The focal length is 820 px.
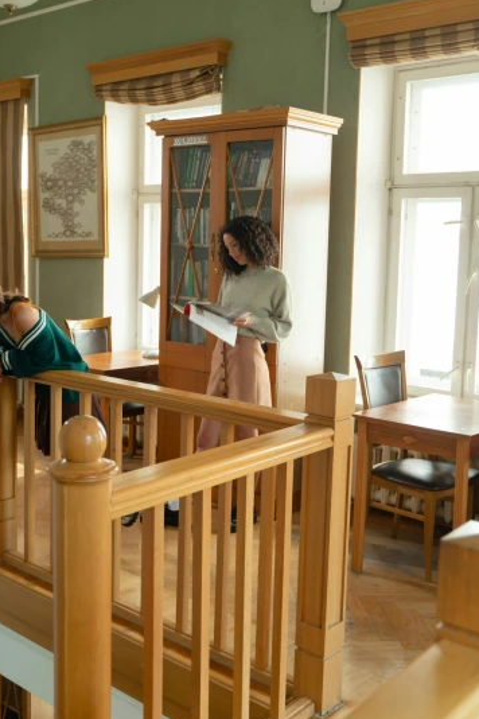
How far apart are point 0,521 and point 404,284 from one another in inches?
107

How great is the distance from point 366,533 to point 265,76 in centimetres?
268

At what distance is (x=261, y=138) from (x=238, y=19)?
1167mm

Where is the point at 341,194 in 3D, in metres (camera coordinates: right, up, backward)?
(0.57, 0.92, -4.57)

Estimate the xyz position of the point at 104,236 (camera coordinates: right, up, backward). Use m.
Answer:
(-0.99, 0.90, -5.94)

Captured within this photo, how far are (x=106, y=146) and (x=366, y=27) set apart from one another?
2255 millimetres

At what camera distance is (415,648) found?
3.11 m

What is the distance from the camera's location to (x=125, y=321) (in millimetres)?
6212

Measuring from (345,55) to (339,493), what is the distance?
301 cm

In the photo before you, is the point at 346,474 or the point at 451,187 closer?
the point at 346,474

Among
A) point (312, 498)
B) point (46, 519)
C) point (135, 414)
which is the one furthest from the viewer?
point (135, 414)

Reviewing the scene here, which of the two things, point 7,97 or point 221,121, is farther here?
point 7,97

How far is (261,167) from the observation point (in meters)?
4.26

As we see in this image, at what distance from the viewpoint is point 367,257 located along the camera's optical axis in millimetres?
4686

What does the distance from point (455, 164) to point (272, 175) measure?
3.58ft

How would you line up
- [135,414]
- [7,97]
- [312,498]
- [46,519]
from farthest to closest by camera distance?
[7,97] → [135,414] → [46,519] → [312,498]

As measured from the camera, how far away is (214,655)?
2.46 meters

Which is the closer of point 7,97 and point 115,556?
point 115,556

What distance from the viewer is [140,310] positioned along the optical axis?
6.28 meters

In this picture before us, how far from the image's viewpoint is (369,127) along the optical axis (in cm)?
454

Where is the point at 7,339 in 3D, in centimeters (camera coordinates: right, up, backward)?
(-86, 7, -302)

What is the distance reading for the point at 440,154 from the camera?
181 inches

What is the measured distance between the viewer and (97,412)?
128 inches
